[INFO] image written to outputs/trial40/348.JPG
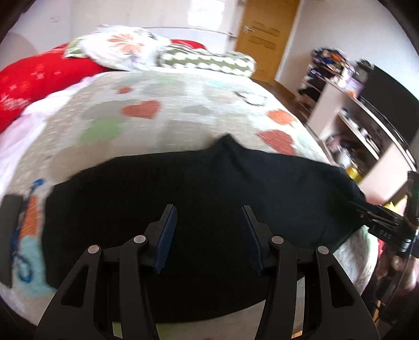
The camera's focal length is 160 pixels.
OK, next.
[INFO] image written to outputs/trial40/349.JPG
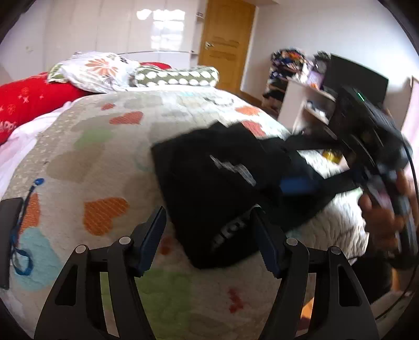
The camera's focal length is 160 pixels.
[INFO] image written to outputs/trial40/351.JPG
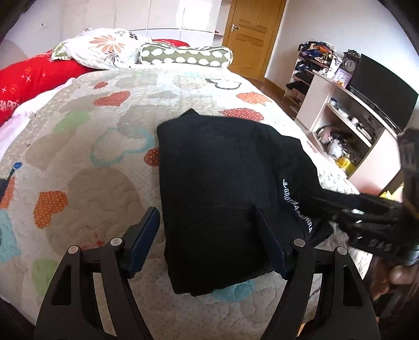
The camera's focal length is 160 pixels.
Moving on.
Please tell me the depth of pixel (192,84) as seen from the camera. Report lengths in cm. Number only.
40.7

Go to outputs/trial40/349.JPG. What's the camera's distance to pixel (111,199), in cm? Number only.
16.8

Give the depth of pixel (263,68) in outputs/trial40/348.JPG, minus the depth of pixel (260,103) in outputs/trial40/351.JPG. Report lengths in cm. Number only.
211.5

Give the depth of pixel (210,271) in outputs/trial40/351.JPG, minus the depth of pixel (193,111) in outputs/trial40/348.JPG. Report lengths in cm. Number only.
-25.0

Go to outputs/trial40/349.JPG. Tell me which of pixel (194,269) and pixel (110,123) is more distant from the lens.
pixel (110,123)

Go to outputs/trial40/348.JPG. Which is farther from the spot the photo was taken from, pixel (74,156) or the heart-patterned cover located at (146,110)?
heart-patterned cover located at (146,110)

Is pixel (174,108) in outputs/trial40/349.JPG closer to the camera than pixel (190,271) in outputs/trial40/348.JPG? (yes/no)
No.

